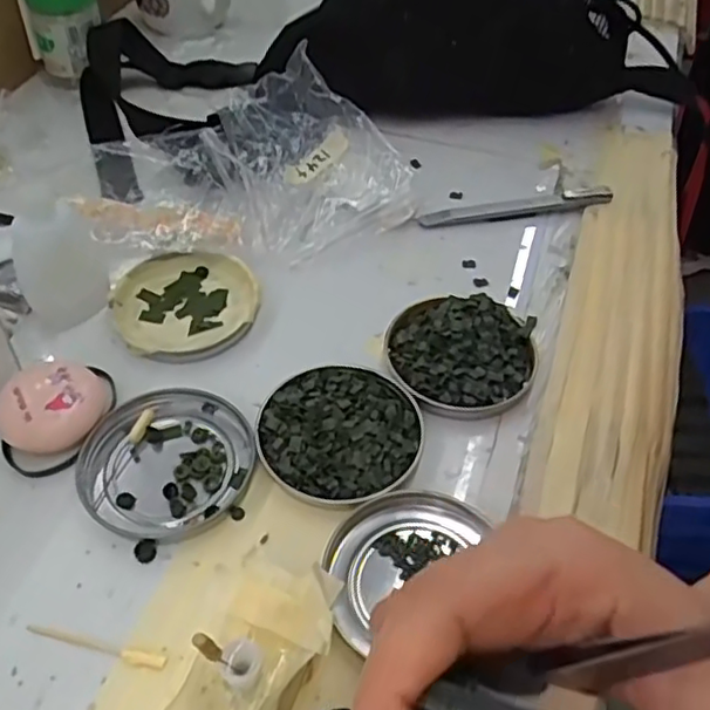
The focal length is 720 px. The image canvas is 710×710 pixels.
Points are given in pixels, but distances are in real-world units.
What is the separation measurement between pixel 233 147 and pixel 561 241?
218 mm

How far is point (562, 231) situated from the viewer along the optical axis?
1.507 feet

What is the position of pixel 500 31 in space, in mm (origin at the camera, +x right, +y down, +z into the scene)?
(107, -237, 526)

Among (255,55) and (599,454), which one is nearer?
(599,454)

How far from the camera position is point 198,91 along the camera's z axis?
555 mm

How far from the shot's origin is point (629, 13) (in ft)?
1.71

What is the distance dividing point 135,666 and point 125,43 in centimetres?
44.9

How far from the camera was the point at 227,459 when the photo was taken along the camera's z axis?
1.125 feet

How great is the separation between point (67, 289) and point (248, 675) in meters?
0.24

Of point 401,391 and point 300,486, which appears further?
point 401,391

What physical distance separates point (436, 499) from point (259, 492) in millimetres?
80

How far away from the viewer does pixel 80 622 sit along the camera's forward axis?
0.955ft

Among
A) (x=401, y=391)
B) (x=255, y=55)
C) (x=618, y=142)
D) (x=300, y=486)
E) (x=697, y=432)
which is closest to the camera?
(x=300, y=486)

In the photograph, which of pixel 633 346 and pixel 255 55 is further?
pixel 255 55

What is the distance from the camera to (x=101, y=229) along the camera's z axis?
434mm

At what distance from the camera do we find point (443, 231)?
0.45 metres

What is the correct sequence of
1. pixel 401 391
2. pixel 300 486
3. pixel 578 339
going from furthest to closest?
1. pixel 578 339
2. pixel 401 391
3. pixel 300 486

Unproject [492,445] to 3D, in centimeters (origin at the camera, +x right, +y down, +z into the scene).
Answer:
(6.8, 4.5, 35.3)

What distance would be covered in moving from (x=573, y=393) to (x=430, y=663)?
0.814ft

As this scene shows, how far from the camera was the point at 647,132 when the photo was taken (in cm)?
53.6

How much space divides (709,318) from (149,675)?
3.603 feet

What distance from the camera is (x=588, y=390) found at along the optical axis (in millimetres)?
372

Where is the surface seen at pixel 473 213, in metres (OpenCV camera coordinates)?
(0.077, -0.091, 0.463)
